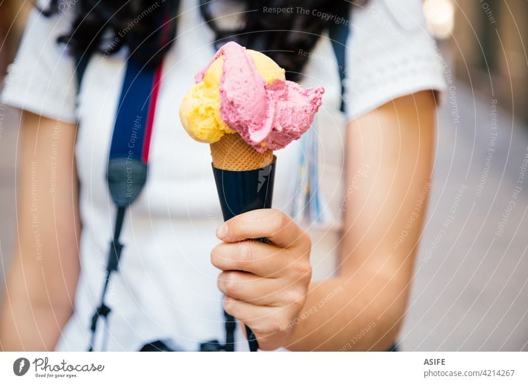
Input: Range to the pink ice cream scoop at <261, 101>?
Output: 49.1 centimeters.
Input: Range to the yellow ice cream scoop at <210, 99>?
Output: 49.8 centimeters.
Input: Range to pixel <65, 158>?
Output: 59.3 centimeters.
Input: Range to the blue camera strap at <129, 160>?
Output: 59.1 centimeters.
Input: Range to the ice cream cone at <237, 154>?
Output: 51.8 centimeters.
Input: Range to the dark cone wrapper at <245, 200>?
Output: 53.3 centimeters.
